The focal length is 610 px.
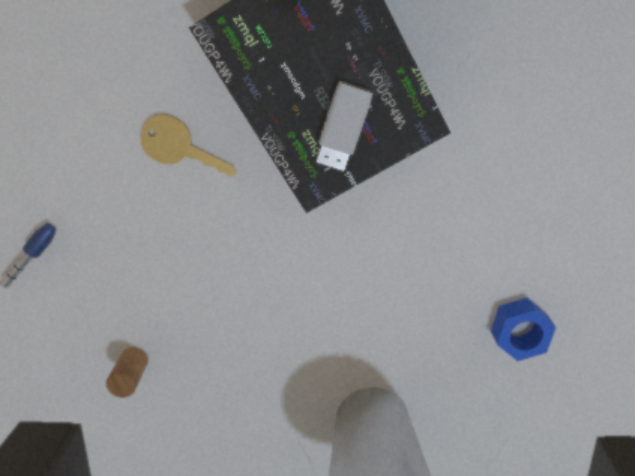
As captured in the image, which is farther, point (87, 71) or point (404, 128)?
point (87, 71)

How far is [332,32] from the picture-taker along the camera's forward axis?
0.931 feet

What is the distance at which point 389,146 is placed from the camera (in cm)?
30.3

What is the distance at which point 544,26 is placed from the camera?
0.315 metres

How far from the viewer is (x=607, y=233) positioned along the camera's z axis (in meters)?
0.358

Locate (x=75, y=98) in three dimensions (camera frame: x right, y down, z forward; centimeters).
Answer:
(-13.0, -7.5, 33.3)

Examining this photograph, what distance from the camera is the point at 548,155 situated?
13.41 inches

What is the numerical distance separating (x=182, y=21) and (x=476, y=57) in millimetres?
155

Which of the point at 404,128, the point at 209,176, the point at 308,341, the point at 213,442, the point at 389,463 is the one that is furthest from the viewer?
the point at 213,442

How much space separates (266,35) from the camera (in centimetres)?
28.5

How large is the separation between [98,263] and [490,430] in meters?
0.280

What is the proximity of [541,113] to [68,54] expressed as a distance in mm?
255

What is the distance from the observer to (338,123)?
29.1cm

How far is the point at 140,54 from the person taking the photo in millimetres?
324

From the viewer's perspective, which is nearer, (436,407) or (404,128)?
(404,128)

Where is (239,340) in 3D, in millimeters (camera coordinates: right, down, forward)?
(-50, 65, 388)

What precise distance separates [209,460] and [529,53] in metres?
0.332
